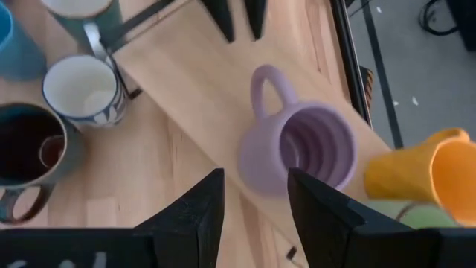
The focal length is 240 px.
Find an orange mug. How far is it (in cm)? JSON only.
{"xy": [425, 173], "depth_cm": 23.6}
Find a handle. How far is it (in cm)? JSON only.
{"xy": [28, 216], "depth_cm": 29.6}
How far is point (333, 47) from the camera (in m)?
0.54
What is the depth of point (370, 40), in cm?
167.9
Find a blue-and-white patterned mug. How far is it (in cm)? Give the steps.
Pixel: (85, 96)
Edges: (73, 120), (100, 60)
Size in the image = √((100 − 73)² + (120 − 60)²) = 66 px
Real size ≈ 8.4 cm
Depth = focal length × real size ÷ size in the image = 240 × 8.4 ÷ 66 = 30.5 cm
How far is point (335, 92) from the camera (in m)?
0.34
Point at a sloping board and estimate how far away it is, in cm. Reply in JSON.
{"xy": [192, 70], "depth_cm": 29.8}
